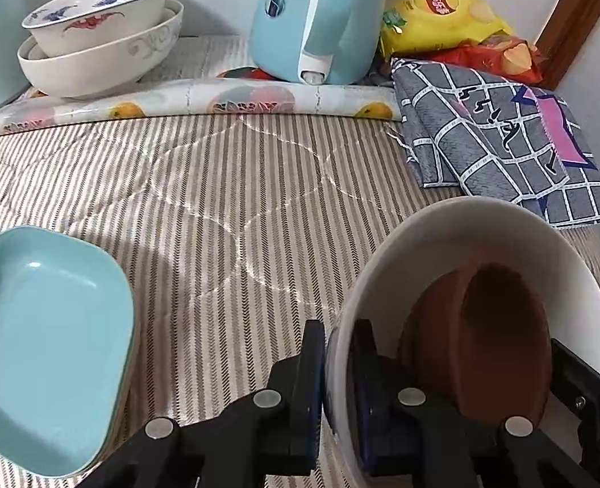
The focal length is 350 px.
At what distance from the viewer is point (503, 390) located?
106 mm

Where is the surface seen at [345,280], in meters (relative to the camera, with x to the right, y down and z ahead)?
(0.031, 0.025, 0.242)

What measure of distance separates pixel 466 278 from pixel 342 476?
0.491ft

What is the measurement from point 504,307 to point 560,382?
0.041 meters

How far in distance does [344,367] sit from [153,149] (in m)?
0.272

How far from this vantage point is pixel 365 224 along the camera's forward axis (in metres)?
0.269

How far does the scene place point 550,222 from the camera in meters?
0.303

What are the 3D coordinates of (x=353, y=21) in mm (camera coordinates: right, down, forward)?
(47, -217, 288)

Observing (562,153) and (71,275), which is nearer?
(71,275)

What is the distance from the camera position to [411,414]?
0.069 metres

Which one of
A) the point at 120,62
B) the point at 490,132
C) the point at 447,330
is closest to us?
the point at 447,330

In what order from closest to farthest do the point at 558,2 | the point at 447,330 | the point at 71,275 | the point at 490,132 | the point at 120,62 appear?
the point at 447,330
the point at 71,275
the point at 120,62
the point at 490,132
the point at 558,2

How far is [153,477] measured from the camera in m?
0.054

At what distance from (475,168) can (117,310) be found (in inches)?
10.83

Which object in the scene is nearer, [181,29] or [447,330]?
[447,330]

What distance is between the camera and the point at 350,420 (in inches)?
3.04

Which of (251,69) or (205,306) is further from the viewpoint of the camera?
(251,69)

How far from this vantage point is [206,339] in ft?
0.681

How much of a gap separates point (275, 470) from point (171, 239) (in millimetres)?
200

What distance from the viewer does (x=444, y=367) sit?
8.5cm

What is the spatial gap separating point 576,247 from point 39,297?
1.625ft

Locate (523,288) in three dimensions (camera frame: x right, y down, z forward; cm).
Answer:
(8.4, 1.7, 11.2)

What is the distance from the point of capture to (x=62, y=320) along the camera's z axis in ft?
0.600
